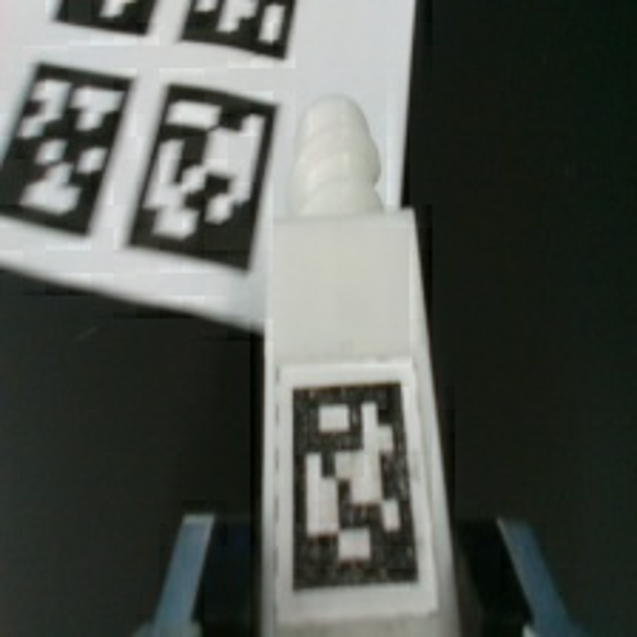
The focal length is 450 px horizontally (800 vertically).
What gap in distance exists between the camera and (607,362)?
141mm

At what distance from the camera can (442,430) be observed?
13.7 centimetres

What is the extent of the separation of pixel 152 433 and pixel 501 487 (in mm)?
107

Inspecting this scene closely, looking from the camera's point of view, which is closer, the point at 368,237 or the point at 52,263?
the point at 368,237

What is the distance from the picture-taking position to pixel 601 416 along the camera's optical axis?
0.136 metres

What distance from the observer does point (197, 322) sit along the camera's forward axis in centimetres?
15.3

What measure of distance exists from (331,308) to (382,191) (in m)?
0.086

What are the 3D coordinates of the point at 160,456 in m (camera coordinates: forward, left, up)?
(0.141, 0.051, -0.025)

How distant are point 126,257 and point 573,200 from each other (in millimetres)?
158

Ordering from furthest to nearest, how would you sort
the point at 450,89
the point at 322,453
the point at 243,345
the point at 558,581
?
the point at 450,89 → the point at 243,345 → the point at 558,581 → the point at 322,453

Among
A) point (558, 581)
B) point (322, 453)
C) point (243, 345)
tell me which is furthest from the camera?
point (243, 345)

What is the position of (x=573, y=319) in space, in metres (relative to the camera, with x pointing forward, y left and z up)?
(0.145, -0.080, -0.001)

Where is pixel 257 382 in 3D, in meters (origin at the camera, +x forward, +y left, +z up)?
(0.145, 0.021, -0.013)

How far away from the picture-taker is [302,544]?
2.82 inches

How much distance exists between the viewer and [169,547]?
0.133 m

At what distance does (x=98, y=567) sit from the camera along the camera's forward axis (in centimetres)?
13.2

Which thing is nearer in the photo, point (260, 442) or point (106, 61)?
point (260, 442)

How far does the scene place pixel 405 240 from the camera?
0.086 meters

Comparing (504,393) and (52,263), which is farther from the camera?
(52,263)

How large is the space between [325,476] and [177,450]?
8.1cm

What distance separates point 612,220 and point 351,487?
0.424ft

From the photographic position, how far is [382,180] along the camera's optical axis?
165 mm
